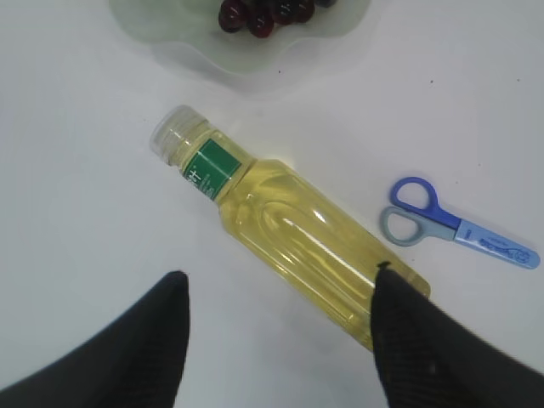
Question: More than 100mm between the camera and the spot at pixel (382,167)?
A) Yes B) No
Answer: A

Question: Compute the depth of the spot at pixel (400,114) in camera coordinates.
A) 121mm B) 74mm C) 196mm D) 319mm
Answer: D

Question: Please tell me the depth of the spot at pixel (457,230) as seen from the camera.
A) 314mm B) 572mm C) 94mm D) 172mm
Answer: A

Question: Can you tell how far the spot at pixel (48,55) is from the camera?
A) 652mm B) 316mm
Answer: B

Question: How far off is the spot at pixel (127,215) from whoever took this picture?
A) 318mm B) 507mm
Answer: A

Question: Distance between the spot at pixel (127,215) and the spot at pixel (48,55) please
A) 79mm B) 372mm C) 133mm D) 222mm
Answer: C

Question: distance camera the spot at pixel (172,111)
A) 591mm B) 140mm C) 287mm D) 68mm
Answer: C

